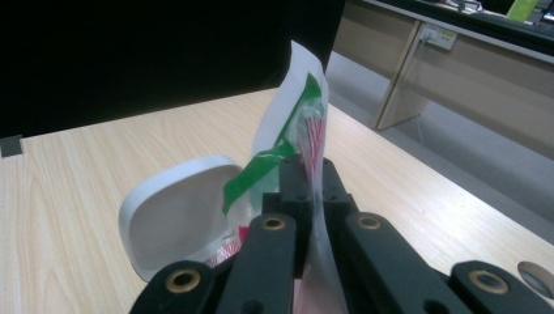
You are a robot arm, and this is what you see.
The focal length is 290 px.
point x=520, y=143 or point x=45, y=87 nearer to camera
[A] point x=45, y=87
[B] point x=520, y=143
A
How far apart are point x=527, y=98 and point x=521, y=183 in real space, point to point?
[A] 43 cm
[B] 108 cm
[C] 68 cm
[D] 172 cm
C
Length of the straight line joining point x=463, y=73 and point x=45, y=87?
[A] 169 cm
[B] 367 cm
A
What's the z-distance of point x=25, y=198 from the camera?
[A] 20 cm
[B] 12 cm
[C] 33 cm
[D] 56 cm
C
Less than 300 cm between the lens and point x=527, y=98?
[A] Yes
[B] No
A
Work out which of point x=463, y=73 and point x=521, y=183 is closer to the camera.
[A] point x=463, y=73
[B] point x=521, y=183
A
